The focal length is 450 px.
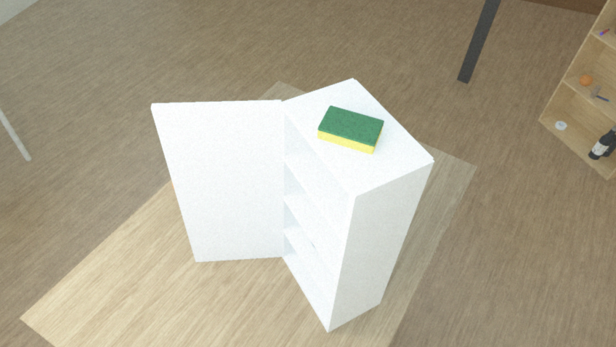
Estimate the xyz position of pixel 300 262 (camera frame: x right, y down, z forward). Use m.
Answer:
(-0.022, 0.250, 1.258)

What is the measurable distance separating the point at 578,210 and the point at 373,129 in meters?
2.057

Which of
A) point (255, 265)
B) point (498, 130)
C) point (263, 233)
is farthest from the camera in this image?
point (498, 130)

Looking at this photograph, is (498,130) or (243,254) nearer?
(243,254)

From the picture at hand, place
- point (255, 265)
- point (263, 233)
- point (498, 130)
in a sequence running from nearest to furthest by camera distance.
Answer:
point (263, 233)
point (255, 265)
point (498, 130)

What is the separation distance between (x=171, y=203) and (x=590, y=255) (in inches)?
77.66

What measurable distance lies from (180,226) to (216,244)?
0.192m

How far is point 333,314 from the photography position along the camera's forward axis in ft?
3.500

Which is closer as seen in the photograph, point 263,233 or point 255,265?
point 263,233

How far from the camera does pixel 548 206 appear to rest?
2361 mm

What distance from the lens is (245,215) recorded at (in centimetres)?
111.2

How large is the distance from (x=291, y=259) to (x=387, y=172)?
59.4cm

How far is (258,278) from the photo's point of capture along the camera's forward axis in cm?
123.7

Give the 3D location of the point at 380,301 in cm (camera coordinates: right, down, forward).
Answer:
(19.1, 33.9, 119.2)

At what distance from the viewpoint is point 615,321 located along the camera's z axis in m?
1.962

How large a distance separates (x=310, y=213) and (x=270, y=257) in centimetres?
31.0

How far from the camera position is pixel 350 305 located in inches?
42.70

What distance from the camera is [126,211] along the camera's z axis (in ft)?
7.298

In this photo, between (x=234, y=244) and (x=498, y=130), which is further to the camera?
(x=498, y=130)

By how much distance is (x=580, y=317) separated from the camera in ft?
6.449

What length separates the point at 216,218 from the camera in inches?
43.70

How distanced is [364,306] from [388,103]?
189.7cm

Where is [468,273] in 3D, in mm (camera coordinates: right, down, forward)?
(740, 464, 2081)
